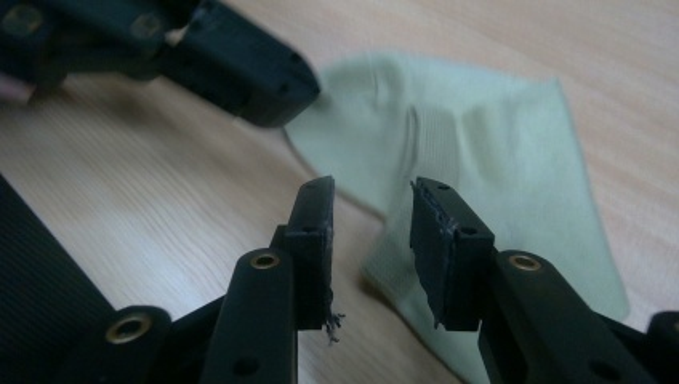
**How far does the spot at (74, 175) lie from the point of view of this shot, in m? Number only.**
0.150

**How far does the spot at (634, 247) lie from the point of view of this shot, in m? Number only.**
0.118

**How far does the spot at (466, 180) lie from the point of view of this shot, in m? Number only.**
0.132

